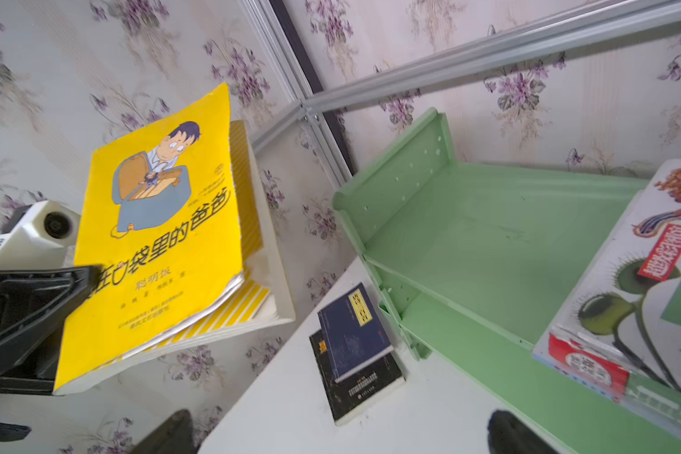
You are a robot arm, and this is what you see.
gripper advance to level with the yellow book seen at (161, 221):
0.131 m
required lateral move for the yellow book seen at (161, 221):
left
